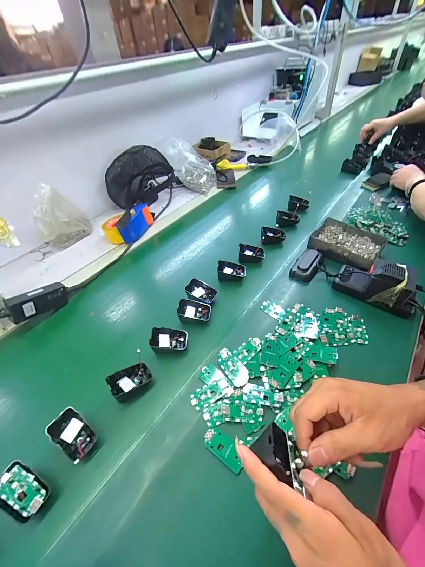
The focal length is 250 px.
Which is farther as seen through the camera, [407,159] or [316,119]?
[316,119]

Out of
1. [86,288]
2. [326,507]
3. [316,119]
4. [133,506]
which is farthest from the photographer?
[316,119]

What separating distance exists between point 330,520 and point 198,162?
1.035 m

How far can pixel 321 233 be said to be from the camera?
664 millimetres

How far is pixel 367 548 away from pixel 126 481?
11.68 inches

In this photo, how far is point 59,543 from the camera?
297 mm

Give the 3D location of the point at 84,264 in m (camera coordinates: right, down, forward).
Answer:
(-0.371, -0.057, 0.713)

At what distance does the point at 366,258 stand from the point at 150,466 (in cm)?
60.4

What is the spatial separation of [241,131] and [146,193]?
0.814 metres

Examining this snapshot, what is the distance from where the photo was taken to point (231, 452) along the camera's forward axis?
35.0cm

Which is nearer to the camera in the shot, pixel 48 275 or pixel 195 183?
pixel 48 275

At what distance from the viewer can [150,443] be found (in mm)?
372

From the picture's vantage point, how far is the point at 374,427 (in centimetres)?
22.3

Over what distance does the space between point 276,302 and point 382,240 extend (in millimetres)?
348

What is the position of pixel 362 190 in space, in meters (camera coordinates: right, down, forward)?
(0.546, -0.337, 0.893)

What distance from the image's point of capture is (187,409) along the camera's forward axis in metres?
0.394

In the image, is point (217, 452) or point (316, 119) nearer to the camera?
point (217, 452)

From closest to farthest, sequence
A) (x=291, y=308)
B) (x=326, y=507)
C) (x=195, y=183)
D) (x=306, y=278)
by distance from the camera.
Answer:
(x=326, y=507) → (x=291, y=308) → (x=306, y=278) → (x=195, y=183)

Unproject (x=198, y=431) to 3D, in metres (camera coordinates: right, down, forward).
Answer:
(-0.022, 0.225, 0.374)

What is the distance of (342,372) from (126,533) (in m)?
0.388

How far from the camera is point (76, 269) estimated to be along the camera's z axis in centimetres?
69.6

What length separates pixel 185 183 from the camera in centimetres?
97.9

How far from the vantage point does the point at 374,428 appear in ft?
0.733
